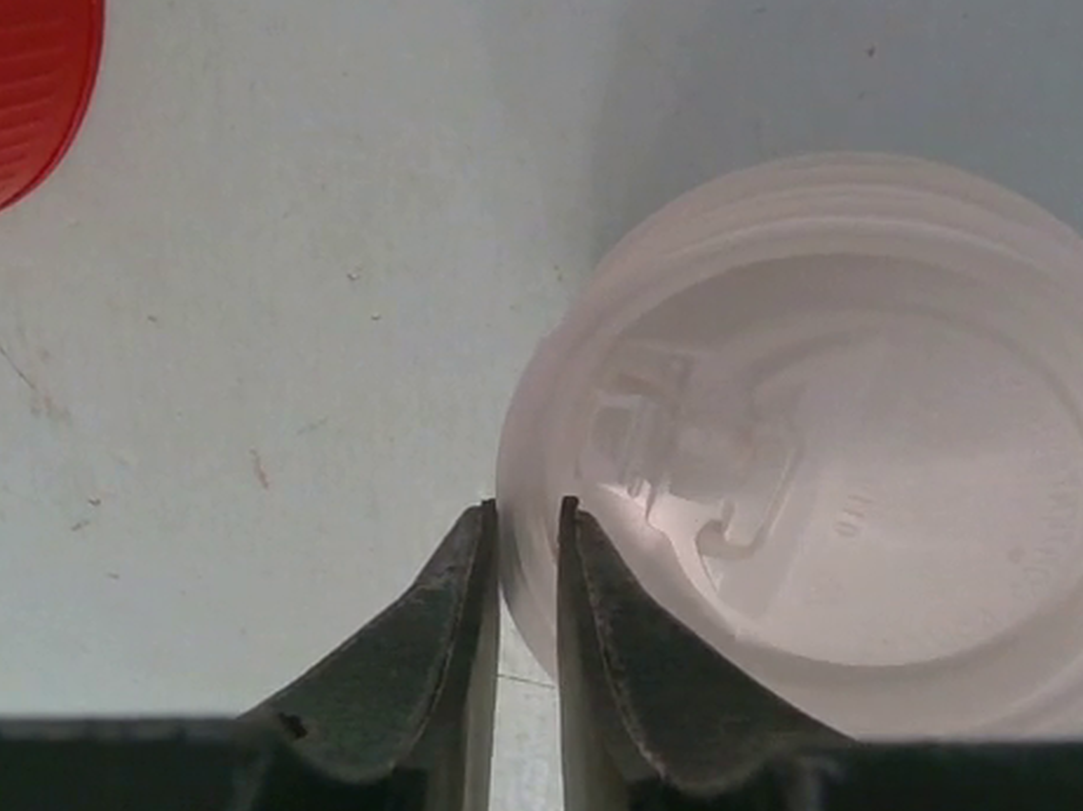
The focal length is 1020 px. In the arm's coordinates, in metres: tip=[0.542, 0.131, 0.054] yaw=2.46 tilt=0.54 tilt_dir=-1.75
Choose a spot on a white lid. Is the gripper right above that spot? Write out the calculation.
White lid: at (856, 407)
Going straight down, the gripper lands at: (585, 418)
Offset right in the picture: about 0.044 m
Offset up in the picture: about 0.017 m
Picture right, in the arm's axes = (cos(yaw), sin(yaw)) = (cos(2.46), sin(2.46)) = (-0.777, 0.630)
Picture up, in the arm's axes = (-sin(yaw), cos(yaw)) = (-0.630, -0.777)
Move = offset right * picture right + offset up * picture up = 0.044 * (-0.777, 0.630) + 0.017 * (-0.630, -0.777) = (-0.045, 0.015) m
New position = tip + move = (0.542, 0.131) + (-0.045, 0.015) = (0.497, 0.146) m
Distance to move = sqrt((-0.045)^2 + 0.015^2) = 0.047 m
Lined up (within 0.02 m)? 0.047 >= 0.02, so no
